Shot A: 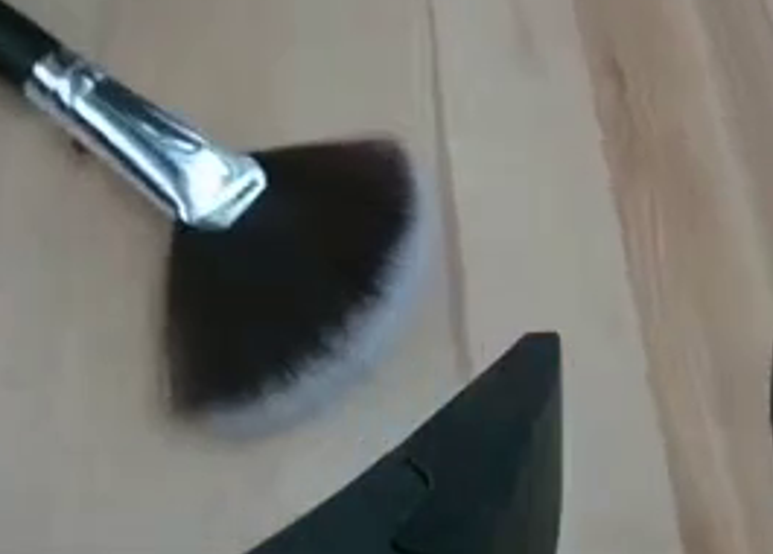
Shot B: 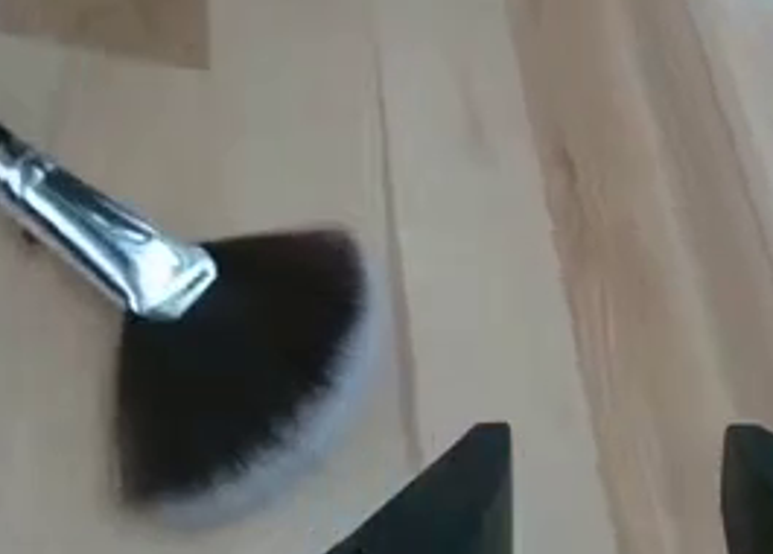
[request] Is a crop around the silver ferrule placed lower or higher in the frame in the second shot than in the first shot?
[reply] lower
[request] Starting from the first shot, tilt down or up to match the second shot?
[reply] up
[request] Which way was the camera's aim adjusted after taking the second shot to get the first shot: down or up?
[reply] down
